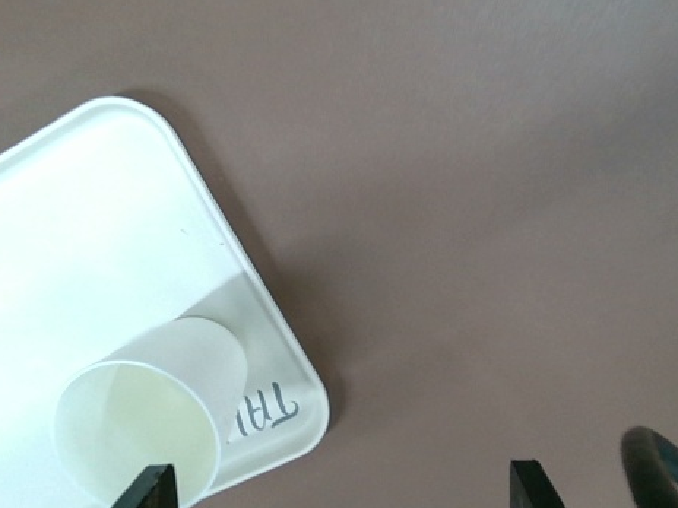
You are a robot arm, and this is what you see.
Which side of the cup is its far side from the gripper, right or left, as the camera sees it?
left

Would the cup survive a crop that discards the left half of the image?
no

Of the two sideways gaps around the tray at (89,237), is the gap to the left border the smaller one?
yes

